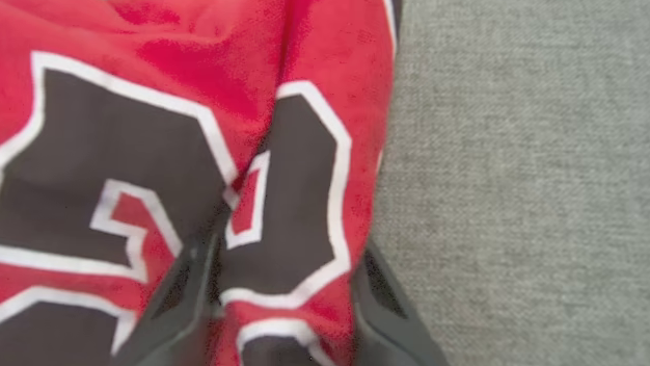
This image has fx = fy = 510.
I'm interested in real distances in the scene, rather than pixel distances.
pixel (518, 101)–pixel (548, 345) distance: 6 centimeters
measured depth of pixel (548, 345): 9 centimeters
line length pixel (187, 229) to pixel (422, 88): 6 centimeters
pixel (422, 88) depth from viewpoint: 12 centimeters
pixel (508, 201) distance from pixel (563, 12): 6 centimeters
